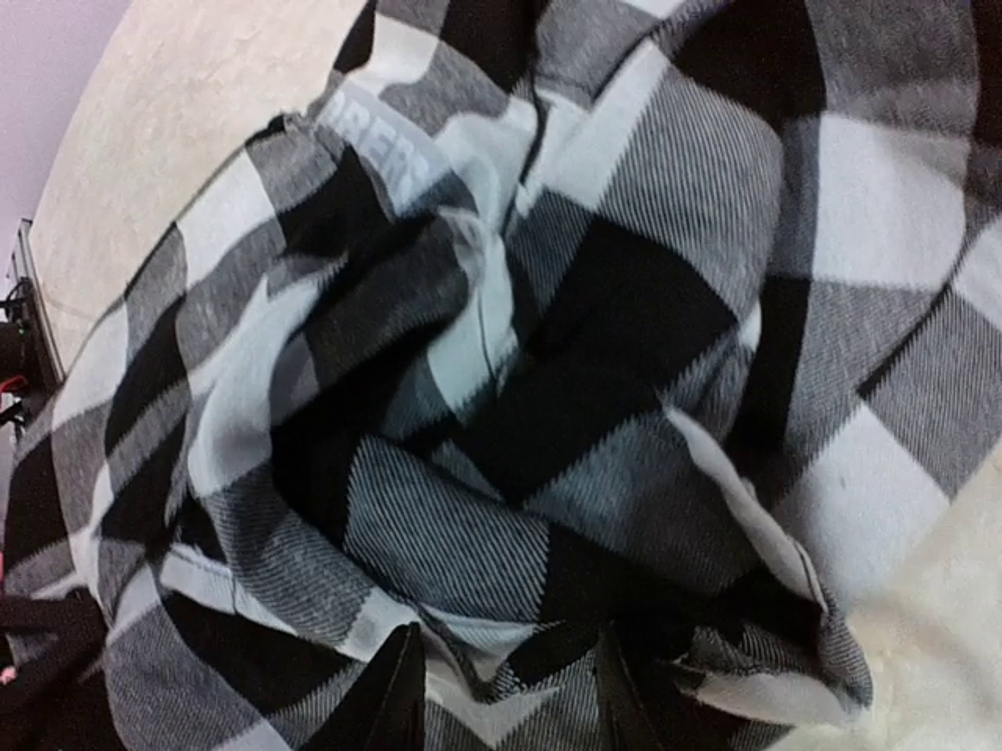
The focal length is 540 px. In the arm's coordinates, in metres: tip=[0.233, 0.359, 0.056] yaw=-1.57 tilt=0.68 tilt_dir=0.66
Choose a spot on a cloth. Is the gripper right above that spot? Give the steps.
Cloth: at (592, 321)
Where the gripper would land: (524, 636)
Offset right in the image ≈ 0.010 m
Offset up in the image ≈ 0.066 m
Image right, in the arm's axes = (cos(yaw), sin(yaw)) = (cos(-1.57), sin(-1.57)) = (0.001, -1.000)
Image up, in the arm's axes = (-sin(yaw), cos(yaw)) = (1.000, 0.001)
Move = offset right * image right + offset up * image up = 0.010 * (0.001, -1.000) + 0.066 * (1.000, 0.001) = (0.066, -0.010) m
Target = tip + move = (0.233, 0.359) + (0.066, -0.010) = (0.299, 0.349) m
Distance to move = sqrt(0.066^2 + (-0.010)^2) = 0.067 m
Lined up (within 0.02 m)? 0.067 >= 0.02, so no
